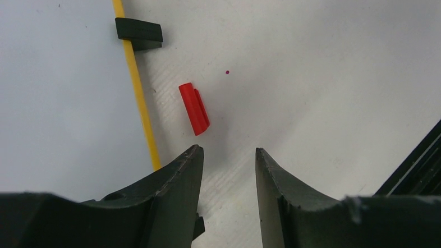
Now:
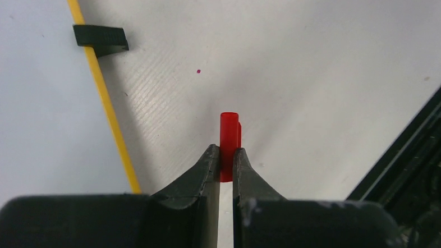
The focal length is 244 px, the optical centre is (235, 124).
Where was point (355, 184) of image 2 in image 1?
[371, 193]
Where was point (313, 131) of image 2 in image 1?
[333, 138]
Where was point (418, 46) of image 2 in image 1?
[437, 61]
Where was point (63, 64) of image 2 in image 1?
[103, 55]
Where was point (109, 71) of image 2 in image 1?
[142, 66]
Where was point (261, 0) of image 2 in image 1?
[292, 7]
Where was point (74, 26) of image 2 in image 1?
[116, 18]
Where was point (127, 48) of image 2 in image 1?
[160, 45]
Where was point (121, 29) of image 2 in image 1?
[158, 25]
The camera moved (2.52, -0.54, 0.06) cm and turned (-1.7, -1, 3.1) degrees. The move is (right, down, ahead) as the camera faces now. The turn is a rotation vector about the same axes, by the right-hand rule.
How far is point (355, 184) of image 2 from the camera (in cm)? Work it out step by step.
In image 1: (371, 193)
Lens distortion: small
With the camera's turn undone = (371, 193) rotated by (1.7, 1, -3.1) degrees = (379, 178)
Shift in x = 379 - 355 = 24 px
Pixels from centre = 379 - 235 = 144 px
Depth = (focal length * move right - pixels from centre * move ahead) / shift = (244 * 2.52 - 144 * 0.06) / 24 = (614.88 - 8.64) / 24 = 606.24 / 24 = 25.3 cm
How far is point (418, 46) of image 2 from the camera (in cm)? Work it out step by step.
In image 1: (437, 61)
Lens distortion: small
With the camera's turn undone = (437, 61) rotated by (1.7, 1, -3.1) degrees = (442, 41)
Shift in x = 442 - 418 = 24 px
Pixels from centre = 442 - 235 = 207 px
Depth = (focal length * move right - pixels from centre * move ahead) / shift = (244 * 2.52 - 207 * 0.06) / 24 = (614.88 - 12.42) / 24 = 602.46 / 24 = 25.1 cm
